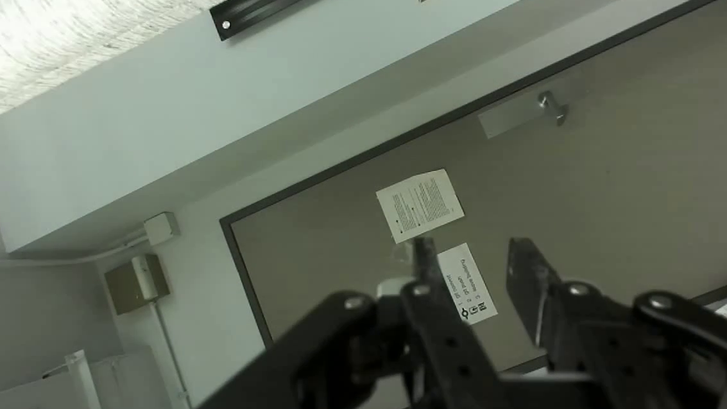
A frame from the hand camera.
Prompt: How far does the spot at pixel (446, 309) lie from the point of view of this shot?
a. 7.2 cm
b. 11.7 cm
c. 19.0 cm
d. 4.5 cm
Response: b

Prompt: What distance separates the spot at pixel (545, 342) from the camera?
a. 26.5 cm
b. 13.3 cm
Response: b

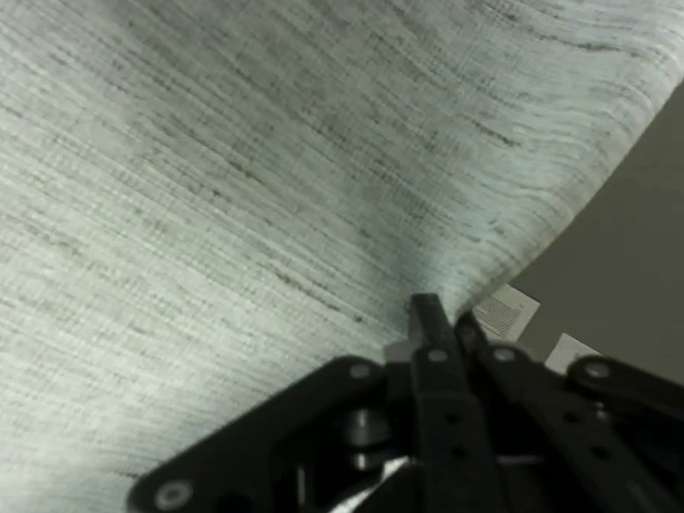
Prompt: How far does the spot at pixel (311, 450) lie from the point of view of this shot?
a. 10.8 cm
b. 7.3 cm
c. 3.4 cm
d. 5.0 cm
Response: a

Prompt: What distance separates the spot at pixel (646, 495) from the camera?
a. 77.2 cm
b. 7.8 cm
c. 16.7 cm
d. 35.9 cm
Response: b

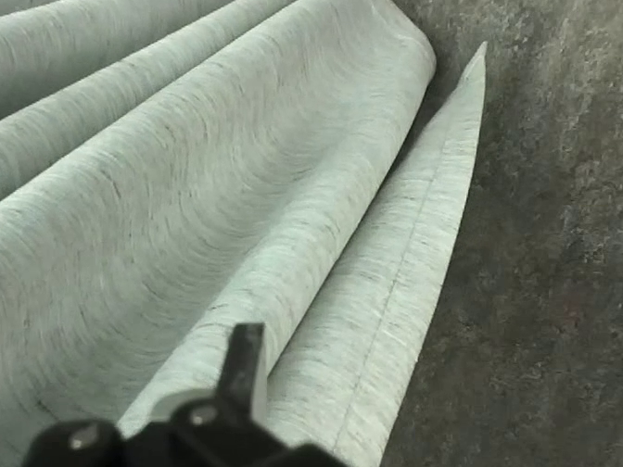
Prompt: How far does the spot at pixel (234, 383) lie from the point of view of this shot?
a. 8.5 cm
b. 12.9 cm
Response: b

Prompt: What distance separates the spot at pixel (253, 437) from the camera?
a. 45.1 cm
b. 22.2 cm
c. 10.9 cm
Response: c

